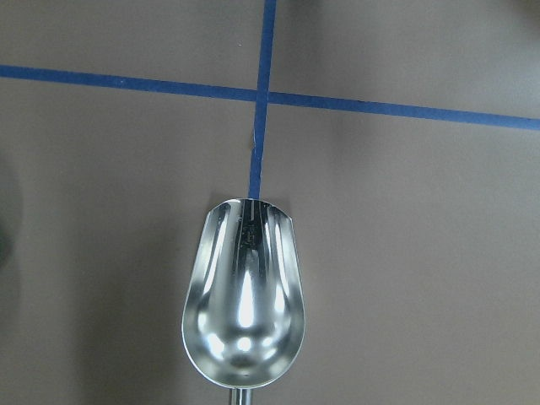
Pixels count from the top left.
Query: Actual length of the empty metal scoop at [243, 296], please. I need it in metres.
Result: My estimate is 0.154 m.
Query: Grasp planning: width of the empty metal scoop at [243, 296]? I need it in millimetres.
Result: That'd be about 95 mm.
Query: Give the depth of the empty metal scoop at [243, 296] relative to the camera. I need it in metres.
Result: Its depth is about 0.316 m.
